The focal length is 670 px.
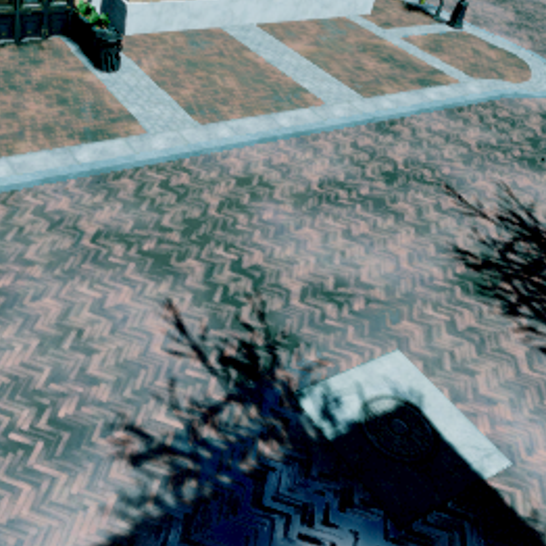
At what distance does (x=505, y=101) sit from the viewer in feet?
63.4

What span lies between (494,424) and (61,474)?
5.92m

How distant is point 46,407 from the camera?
329 inches

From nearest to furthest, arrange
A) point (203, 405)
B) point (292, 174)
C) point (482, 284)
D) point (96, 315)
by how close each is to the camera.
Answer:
point (203, 405), point (96, 315), point (482, 284), point (292, 174)

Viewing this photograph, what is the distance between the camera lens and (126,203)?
39.0 feet

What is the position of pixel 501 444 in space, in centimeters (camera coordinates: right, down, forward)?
(292, 219, 988)

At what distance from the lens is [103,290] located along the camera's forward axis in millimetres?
10107

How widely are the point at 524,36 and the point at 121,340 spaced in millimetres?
20606

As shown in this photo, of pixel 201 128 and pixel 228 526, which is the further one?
pixel 201 128

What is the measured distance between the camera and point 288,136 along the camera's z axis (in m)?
15.0

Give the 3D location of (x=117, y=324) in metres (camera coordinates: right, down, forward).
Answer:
(-2.31, 0.72, 9.69)

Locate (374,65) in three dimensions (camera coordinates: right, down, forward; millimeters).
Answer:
(2786, -5984, 19126)

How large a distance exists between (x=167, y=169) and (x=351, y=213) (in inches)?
145

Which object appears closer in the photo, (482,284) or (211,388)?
(211,388)

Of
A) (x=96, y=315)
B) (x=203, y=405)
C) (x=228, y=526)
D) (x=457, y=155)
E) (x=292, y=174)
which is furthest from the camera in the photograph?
(x=457, y=155)

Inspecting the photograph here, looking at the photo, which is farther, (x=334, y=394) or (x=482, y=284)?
(x=482, y=284)

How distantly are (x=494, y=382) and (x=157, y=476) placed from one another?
533cm

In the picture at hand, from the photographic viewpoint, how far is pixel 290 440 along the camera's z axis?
901cm

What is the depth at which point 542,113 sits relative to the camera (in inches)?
753

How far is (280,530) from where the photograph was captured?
26.5ft

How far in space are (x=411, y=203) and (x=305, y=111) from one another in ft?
12.0

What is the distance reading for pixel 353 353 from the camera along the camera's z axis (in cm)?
1047

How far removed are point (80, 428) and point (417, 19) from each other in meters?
19.7
